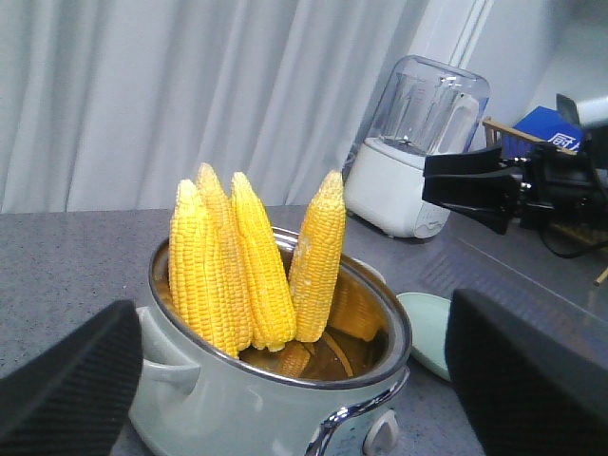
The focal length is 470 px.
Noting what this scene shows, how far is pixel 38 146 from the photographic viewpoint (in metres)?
0.62

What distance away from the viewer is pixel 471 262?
3.503ft

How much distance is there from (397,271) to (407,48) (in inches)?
20.95

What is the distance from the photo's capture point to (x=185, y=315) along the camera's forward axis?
36.6 cm

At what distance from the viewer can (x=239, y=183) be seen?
422 mm

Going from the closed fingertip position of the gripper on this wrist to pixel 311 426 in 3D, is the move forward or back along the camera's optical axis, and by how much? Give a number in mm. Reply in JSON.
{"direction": "forward", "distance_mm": 200}

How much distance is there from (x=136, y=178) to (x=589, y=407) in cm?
73.0

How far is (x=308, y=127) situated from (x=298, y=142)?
0.117 ft

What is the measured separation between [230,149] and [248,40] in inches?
7.56

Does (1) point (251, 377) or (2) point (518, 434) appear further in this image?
(1) point (251, 377)

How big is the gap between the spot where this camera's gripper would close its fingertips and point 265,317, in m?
0.32

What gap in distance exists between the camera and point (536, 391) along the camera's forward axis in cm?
8.2

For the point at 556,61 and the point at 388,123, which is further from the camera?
the point at 556,61

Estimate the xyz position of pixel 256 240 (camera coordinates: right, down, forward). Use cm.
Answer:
(-3.4, 3.1, 45.9)

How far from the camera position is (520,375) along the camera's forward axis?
0.287ft

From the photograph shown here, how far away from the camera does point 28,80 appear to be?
22.98 inches

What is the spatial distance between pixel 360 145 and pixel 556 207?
0.66 metres

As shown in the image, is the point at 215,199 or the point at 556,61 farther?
the point at 556,61

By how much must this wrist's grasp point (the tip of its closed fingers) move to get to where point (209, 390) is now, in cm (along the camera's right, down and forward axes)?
(-5.5, 9.1, 19.6)

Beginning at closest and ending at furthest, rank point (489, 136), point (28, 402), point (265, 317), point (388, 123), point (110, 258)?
point (28, 402) < point (265, 317) < point (110, 258) < point (388, 123) < point (489, 136)

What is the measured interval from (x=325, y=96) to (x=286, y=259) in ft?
1.67

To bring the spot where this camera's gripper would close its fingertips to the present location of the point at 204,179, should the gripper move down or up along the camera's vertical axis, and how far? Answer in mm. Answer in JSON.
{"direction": "up", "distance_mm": 58}

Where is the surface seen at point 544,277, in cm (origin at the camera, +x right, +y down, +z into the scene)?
(59.1, 16.2, 111.6)

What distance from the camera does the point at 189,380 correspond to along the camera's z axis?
31.6 cm

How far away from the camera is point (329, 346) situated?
19.23 inches

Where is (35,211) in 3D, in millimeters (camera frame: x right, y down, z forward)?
(-362, 4, 675)

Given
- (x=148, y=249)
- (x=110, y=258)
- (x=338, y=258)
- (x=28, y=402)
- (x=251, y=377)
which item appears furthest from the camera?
(x=148, y=249)
